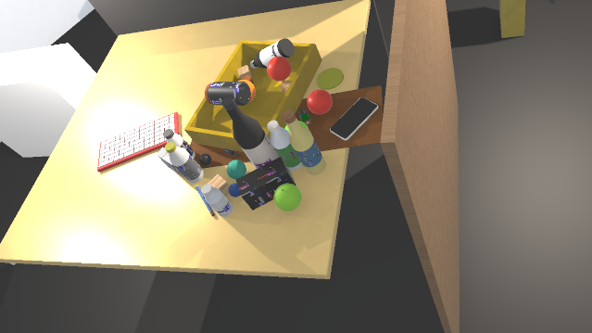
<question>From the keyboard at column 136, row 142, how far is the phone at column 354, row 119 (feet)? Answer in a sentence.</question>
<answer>The direct distance between the keyboard at column 136, row 142 and the phone at column 354, row 119 works out to 2.5 feet.</answer>
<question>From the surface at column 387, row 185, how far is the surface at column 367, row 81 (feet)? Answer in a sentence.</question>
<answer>The direct distance between the surface at column 387, row 185 and the surface at column 367, row 81 works out to 1.5 feet.</answer>
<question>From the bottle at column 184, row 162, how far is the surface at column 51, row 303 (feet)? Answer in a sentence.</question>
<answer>The direct distance between the bottle at column 184, row 162 and the surface at column 51, row 303 works out to 4.4 feet.</answer>
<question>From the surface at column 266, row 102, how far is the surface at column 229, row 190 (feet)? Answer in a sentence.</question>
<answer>The direct distance between the surface at column 266, row 102 and the surface at column 229, row 190 works out to 1.2 feet.</answer>
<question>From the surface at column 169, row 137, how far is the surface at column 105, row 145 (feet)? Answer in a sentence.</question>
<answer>The direct distance between the surface at column 169, row 137 and the surface at column 105, row 145 works out to 1.3 feet.</answer>
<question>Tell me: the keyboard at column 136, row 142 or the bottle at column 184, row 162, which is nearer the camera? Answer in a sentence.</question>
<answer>Out of the keyboard at column 136, row 142 and the bottle at column 184, row 162, closest to the camera is the bottle.</answer>
